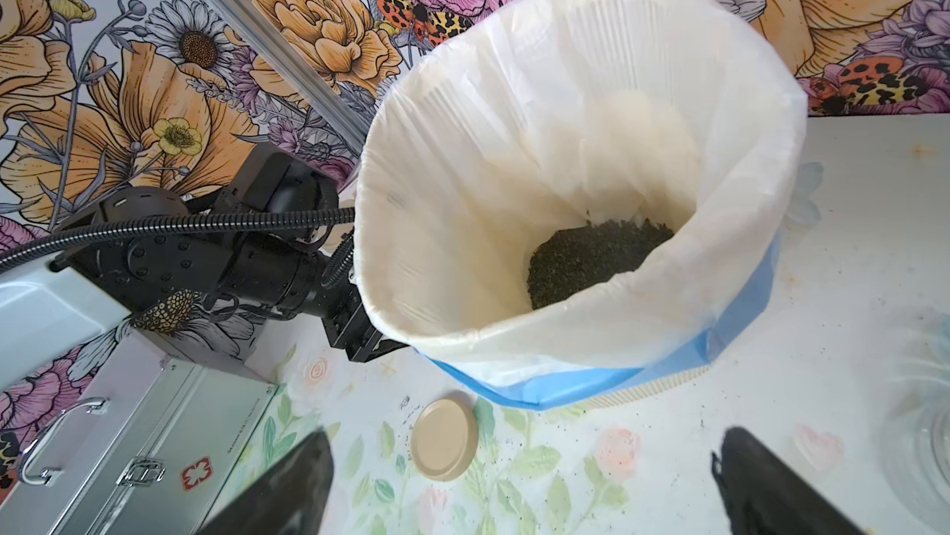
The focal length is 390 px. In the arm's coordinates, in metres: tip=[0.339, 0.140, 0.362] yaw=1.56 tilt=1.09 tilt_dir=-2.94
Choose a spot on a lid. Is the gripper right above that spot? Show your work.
Lid: pixel (444, 433)
Going straight down, the gripper lands at: (669, 488)
Gap right in the image ≈ -0.246 m
Gap up in the image ≈ 0.052 m
Image right, in the arm's axes = (cos(yaw), sin(yaw)) = (cos(1.56), sin(1.56)) = (0.011, 1.000)
Image up, in the arm's axes = (-sin(yaw), cos(yaw)) = (-1.000, 0.011)
Move = gap right * image right + gap up * image up = -0.246 * (0.011, 1.000) + 0.052 * (-1.000, 0.011) = (-0.055, -0.245) m
Goal = tip + move = (0.339, 0.140) + (-0.055, -0.245) = (0.284, -0.105) m
Length of the move = sqrt((-0.055)^2 + (-0.245)^2) = 0.251 m
Lined up (within 0.02 m)? 0.251 >= 0.02, so no
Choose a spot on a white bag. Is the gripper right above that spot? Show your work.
White bag: pixel (610, 101)
Going straight down, the gripper lands at: (669, 488)
Gap right in the image ≈ 0.020 m (measured in the arm's xy plane; from this camera angle, the point appears left of the landing spot)
Gap up in the image ≈ 0.274 m
Image right, in the arm's axes = (cos(yaw), sin(yaw)) = (cos(1.56), sin(1.56)) = (0.011, 1.000)
Image up, in the arm's axes = (-sin(yaw), cos(yaw)) = (-1.000, 0.011)
Move = gap right * image right + gap up * image up = 0.020 * (0.011, 1.000) + 0.274 * (-1.000, 0.011) = (-0.274, 0.023) m
Goal = tip + move = (0.339, 0.140) + (-0.274, 0.023) = (0.065, 0.163) m
Length of the move = sqrt((-0.274)^2 + 0.023^2) = 0.275 m
Lined up (within 0.02 m)? 0.275 >= 0.02, so no
